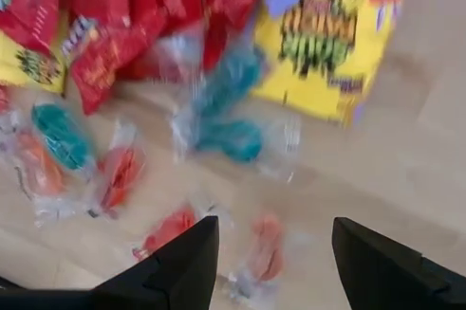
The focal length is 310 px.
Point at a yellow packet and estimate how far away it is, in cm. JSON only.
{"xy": [321, 43], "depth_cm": 15.6}
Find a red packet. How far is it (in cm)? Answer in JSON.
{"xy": [26, 18], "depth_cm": 16.7}
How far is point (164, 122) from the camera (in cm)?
18.9
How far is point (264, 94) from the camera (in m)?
0.168
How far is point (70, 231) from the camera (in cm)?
22.6
